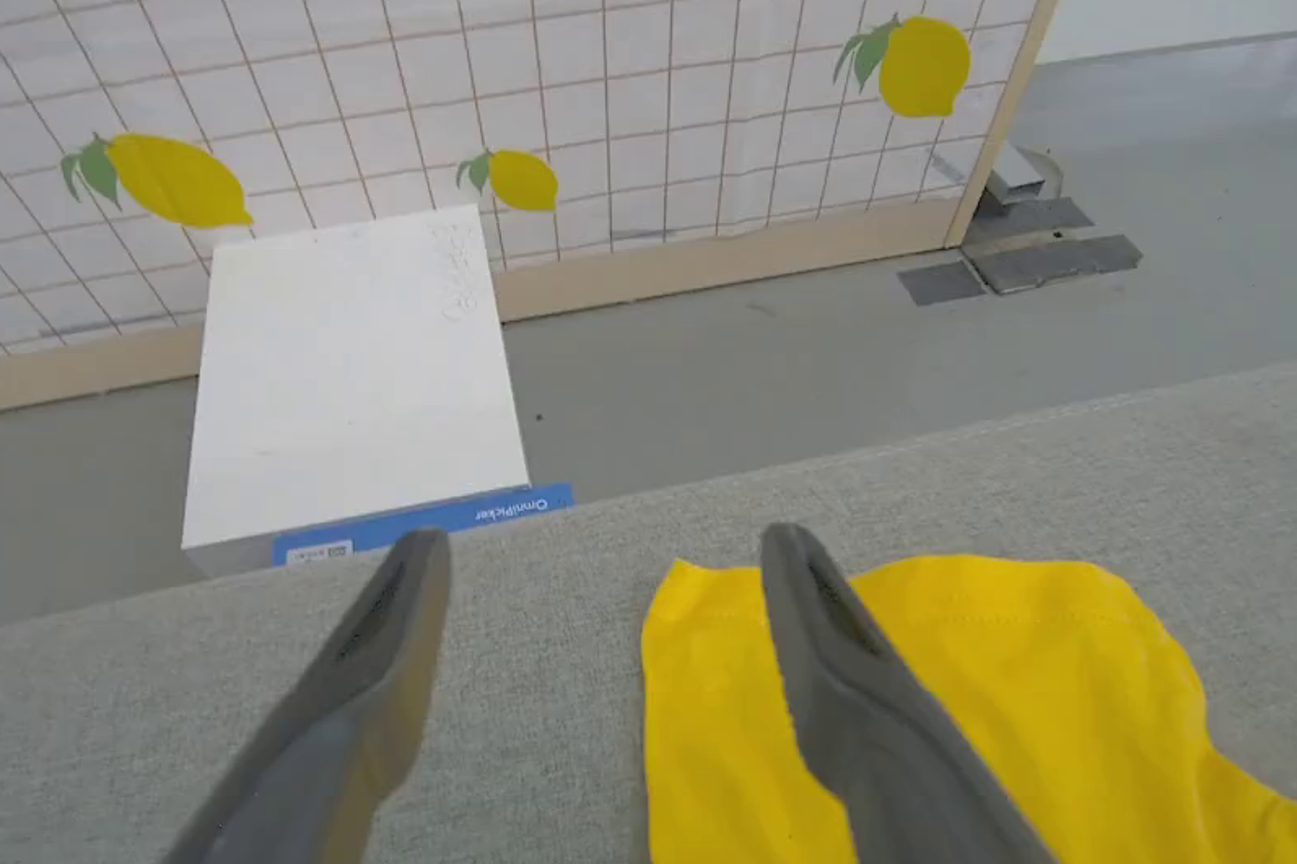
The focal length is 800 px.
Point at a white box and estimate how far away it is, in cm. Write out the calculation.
Location: (357, 422)
Opposite edges: (196, 415), (503, 357)
Span in pixels = √((503 − 196)² + (415 − 357)²) = 312 px
Real span ≈ 22.0 cm
Distance from the camera = focal length × real span ÷ span in pixels = 800 × 22.0 ÷ 312 = 56.4 cm
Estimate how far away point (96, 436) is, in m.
0.735
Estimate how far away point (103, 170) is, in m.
0.581
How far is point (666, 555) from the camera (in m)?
0.243
